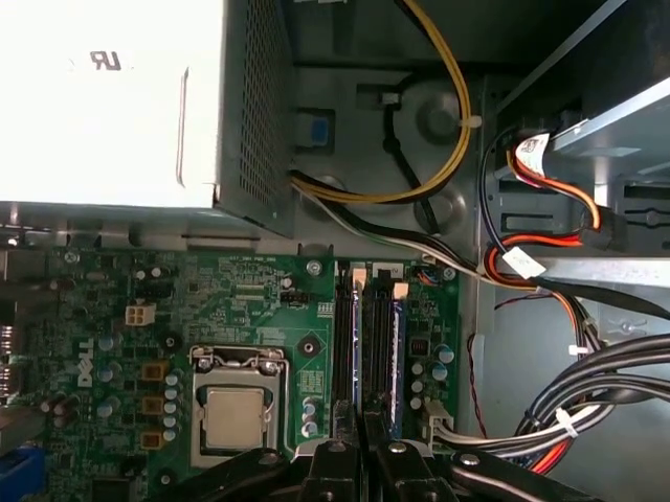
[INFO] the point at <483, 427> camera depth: 22.0 cm
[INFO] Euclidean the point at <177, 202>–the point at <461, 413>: 20.4 cm
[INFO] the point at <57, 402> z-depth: 22.0 cm
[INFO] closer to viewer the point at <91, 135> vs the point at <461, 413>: The point at <91, 135>
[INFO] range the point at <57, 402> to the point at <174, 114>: 21.0 cm
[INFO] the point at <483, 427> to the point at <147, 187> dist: 20.9 cm
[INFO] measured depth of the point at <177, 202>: 8.2 cm
